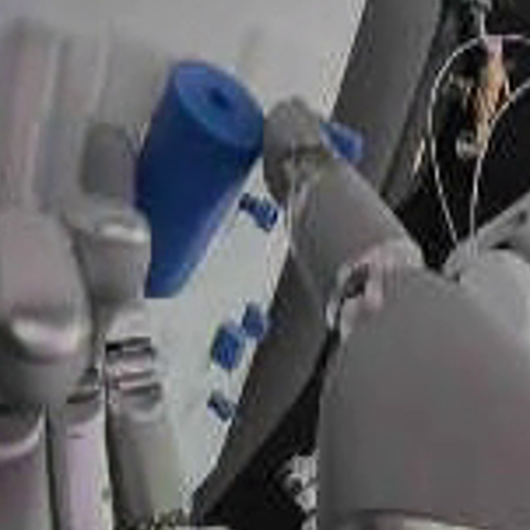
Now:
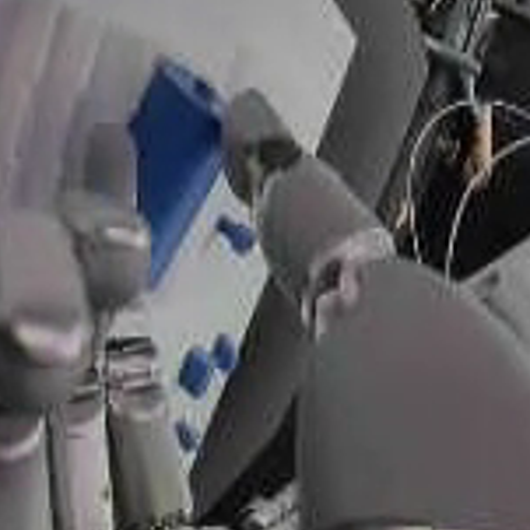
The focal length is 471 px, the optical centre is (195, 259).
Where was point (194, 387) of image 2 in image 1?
[225, 359]
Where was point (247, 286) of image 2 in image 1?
[273, 256]
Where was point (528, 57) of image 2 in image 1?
out of view
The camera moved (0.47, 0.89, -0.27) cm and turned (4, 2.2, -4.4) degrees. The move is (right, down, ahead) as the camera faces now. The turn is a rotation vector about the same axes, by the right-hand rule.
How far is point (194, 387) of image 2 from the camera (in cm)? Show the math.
Match in image 1: (225, 359)
Lens distortion: too large to triangulate
Depth by eye ≈ 28.4 cm
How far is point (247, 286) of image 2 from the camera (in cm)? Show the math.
Match in image 1: (273, 256)
Lens distortion: too large to triangulate
Depth by eye ≈ 34.3 cm
